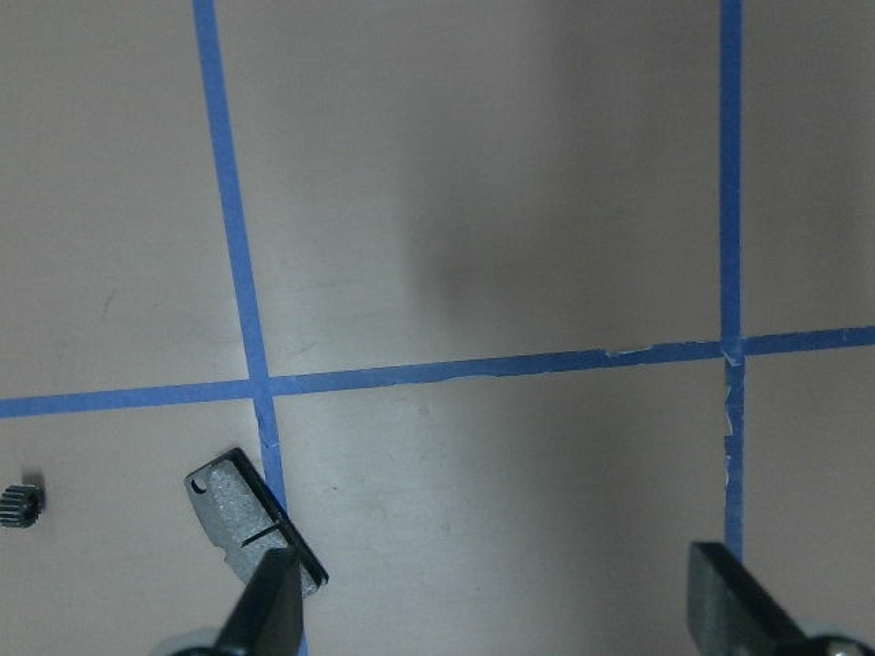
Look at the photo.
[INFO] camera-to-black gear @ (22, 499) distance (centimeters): 33
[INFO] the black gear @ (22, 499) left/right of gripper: left
